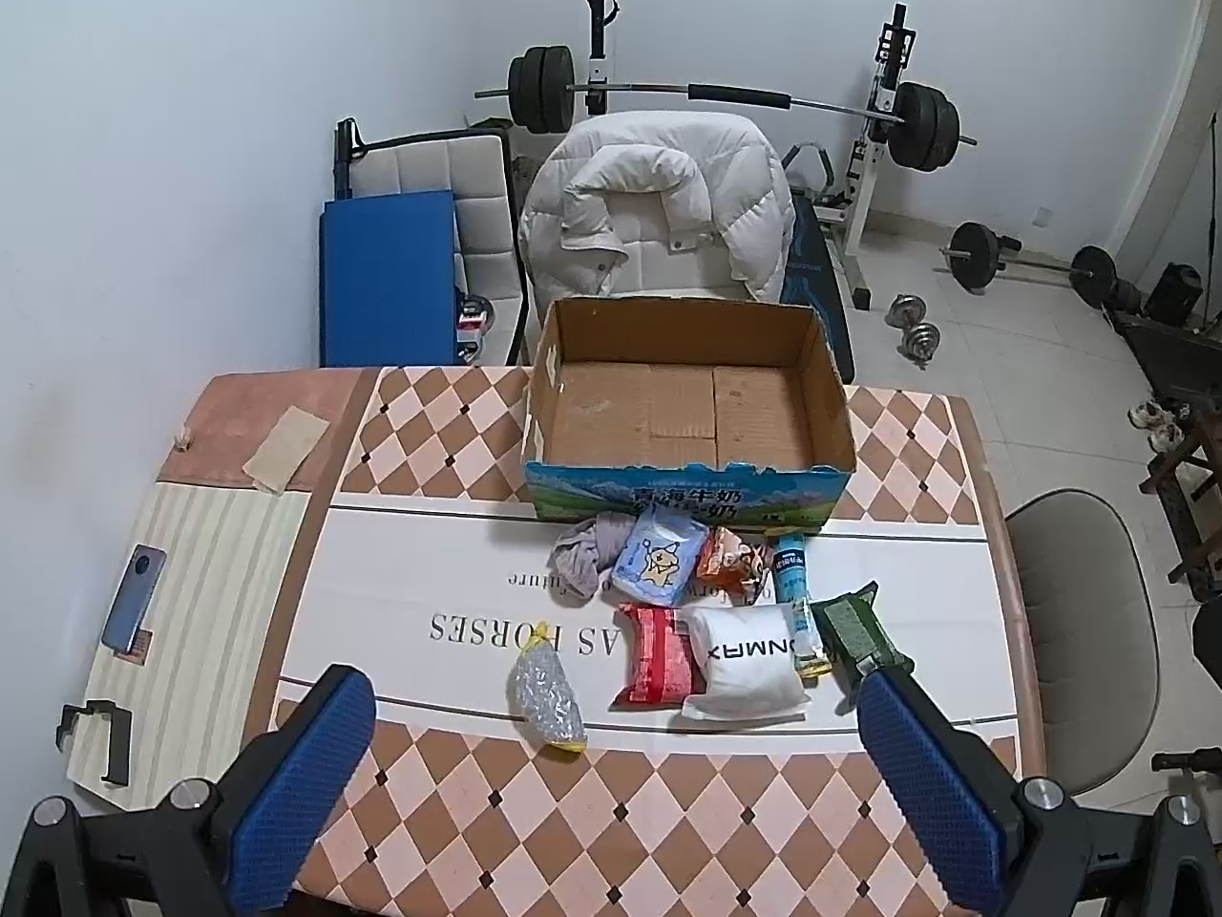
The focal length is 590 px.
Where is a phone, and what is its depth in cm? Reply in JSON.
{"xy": [133, 598], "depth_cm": 56.7}
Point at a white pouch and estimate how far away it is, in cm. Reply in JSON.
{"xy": [745, 660], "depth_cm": 48.6}
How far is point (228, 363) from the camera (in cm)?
81.1
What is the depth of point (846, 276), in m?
1.93
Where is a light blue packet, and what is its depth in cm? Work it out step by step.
Location: (660, 560)
Opposite edges: (640, 602), (676, 512)
Size in the image = sqrt((676 - 640)**2 + (602 - 512)**2) = 97 px
Real size ~ 9.6 cm
Depth = focal length * real size / size in the image = 590 * 9.6 / 97 = 58.4 cm
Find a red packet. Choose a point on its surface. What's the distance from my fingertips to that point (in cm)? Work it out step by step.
Where the fingertips would meet: at (614, 648), depth ~ 13.1 cm
Red packet: at (655, 655), depth ~ 51.8 cm
Ahead = object depth - fingertip depth = 51.8 - 13.1 = 38.7 cm
Right of the fingertips ~ 3.6 cm
Down from the fingertips ~ 11.0 cm
Straight-line distance = sqrt(ahead**2 + right**2 + down**2) = sqrt(38.7**2 + 3.6**2 + 11.0**2) = 40.4 cm
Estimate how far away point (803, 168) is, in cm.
190.0
